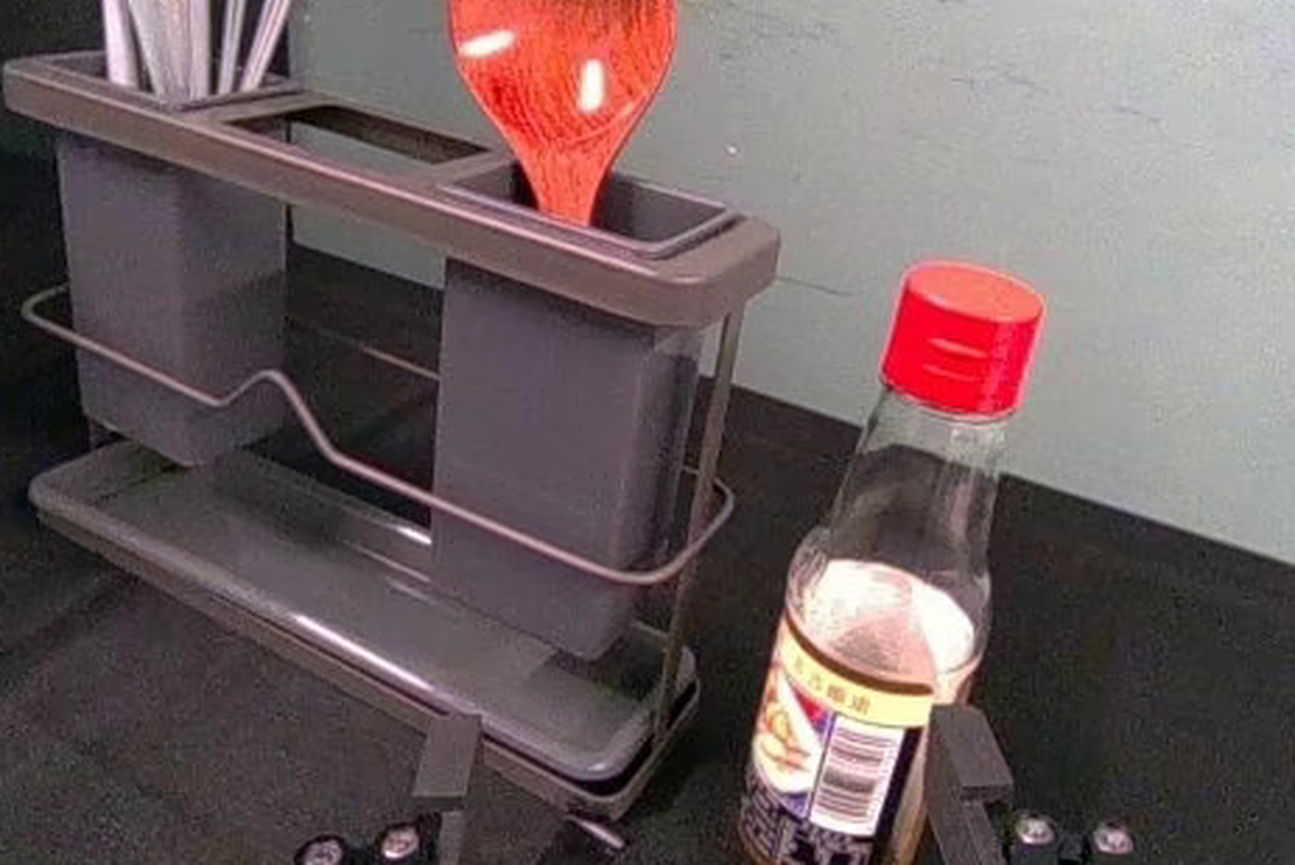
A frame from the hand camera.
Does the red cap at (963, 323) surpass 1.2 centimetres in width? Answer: yes
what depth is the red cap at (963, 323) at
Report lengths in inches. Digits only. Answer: 8.4
